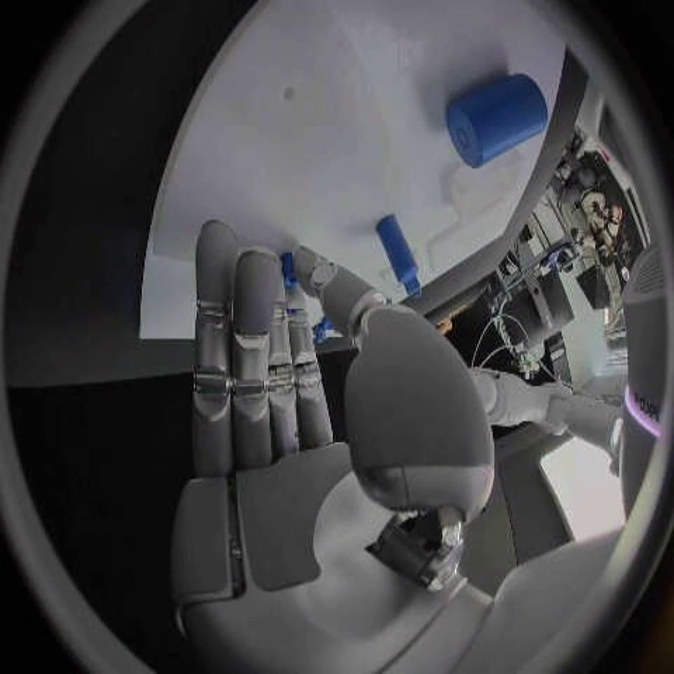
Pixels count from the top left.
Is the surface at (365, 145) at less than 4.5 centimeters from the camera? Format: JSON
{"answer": false}

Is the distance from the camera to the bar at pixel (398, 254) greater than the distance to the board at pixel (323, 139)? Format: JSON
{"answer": true}

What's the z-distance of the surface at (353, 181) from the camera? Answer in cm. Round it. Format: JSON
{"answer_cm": 10}

